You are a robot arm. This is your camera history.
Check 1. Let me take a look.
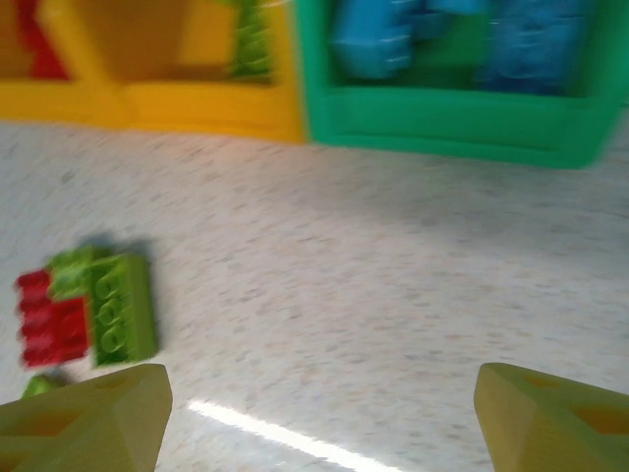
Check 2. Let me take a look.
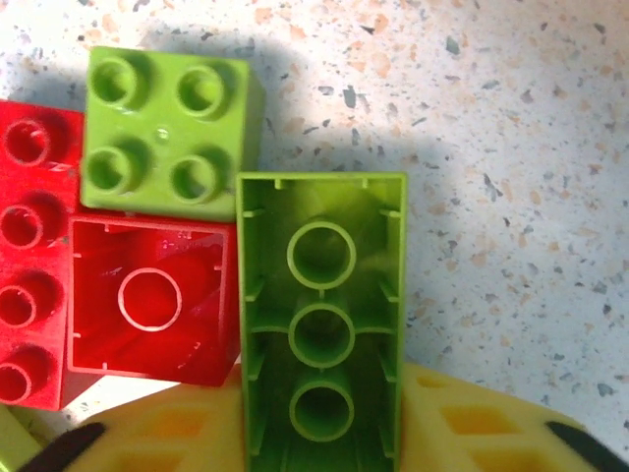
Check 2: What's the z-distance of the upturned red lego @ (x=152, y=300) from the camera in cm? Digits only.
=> 7.9
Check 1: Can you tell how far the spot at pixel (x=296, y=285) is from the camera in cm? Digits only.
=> 21.6
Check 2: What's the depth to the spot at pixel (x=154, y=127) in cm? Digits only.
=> 7.4
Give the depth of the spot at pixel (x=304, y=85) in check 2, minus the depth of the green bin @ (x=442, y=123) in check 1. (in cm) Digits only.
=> -6.8
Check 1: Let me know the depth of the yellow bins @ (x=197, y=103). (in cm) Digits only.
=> 19.7
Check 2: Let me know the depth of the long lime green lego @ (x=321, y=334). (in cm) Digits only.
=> 8.6
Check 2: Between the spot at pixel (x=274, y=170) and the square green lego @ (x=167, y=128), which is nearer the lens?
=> square green lego @ (x=167, y=128)
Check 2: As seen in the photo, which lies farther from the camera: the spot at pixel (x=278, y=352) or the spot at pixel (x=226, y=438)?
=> spot at pixel (x=278, y=352)
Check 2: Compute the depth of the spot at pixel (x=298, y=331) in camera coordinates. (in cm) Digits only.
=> 7.9
